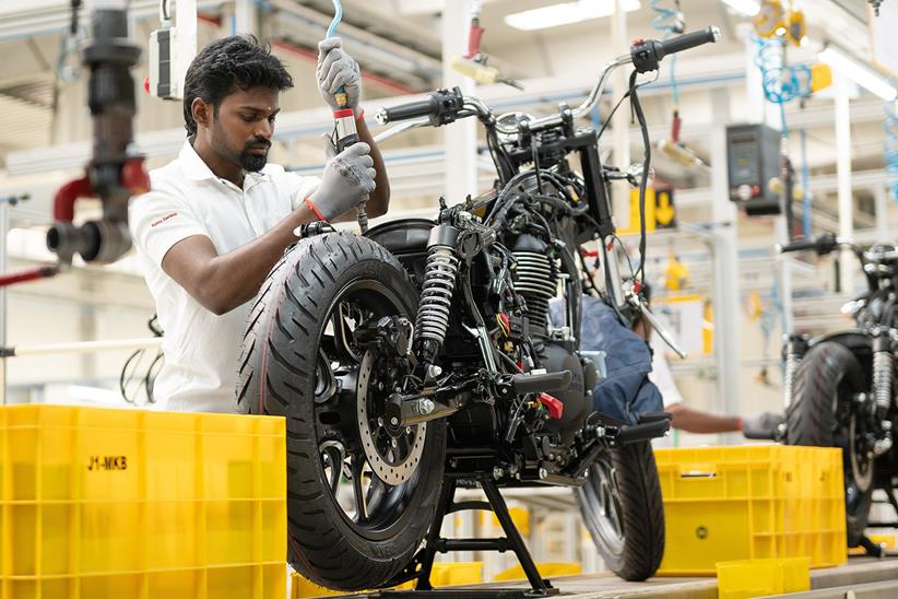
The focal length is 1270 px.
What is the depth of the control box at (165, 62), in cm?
371.3
